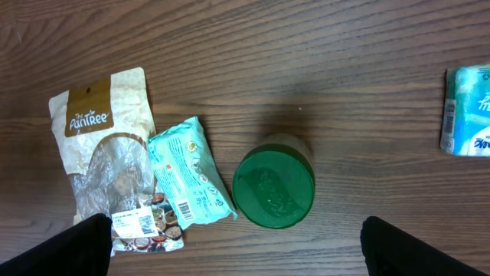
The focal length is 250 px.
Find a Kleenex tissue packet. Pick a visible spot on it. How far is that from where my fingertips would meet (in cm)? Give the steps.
Where the fingertips would meet: at (242, 228), depth ≈ 9.5 cm
Kleenex tissue packet: at (465, 138), depth ≈ 20.5 cm
Ahead = object depth − fingertip depth = 20.5 − 9.5 = 11.0 cm
Right of the fingertips ≈ 18.5 cm
Down from the fingertips ≈ -3.3 cm
Distance = √(ahead² + right² + down²) = √(11.0² + 18.5² + (-3.3)²) = 21.8 cm
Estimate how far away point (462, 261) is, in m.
0.245
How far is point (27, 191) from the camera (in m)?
0.383
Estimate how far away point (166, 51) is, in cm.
28.5
